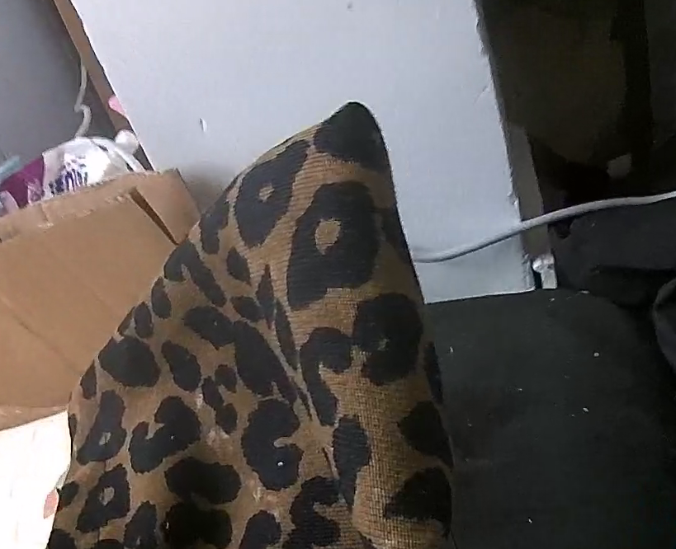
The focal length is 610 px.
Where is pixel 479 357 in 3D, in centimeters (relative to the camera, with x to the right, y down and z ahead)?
(8.5, 4.9, 35.9)

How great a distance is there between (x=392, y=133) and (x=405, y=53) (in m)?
0.054

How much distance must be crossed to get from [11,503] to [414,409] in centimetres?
55.5

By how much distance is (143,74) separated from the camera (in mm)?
379

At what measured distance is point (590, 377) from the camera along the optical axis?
0.329 m

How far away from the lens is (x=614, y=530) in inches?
10.03

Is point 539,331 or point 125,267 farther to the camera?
point 125,267

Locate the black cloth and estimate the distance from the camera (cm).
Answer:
[553,429], 30.7 cm

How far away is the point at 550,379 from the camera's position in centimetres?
33.3

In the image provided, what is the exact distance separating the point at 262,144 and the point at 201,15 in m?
0.097

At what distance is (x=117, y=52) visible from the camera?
0.372 m

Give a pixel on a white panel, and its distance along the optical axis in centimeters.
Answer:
(256,0), 34.5 centimeters

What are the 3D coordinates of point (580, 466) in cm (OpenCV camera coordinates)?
(12.3, 9.6, 28.5)

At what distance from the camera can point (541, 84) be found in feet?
1.854

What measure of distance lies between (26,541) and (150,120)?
0.361 meters

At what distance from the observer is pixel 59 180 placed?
0.516 metres

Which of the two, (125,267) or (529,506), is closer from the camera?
(529,506)

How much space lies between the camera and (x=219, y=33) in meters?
0.359

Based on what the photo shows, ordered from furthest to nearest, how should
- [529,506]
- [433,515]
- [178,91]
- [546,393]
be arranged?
[178,91], [546,393], [529,506], [433,515]

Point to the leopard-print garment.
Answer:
(272, 396)
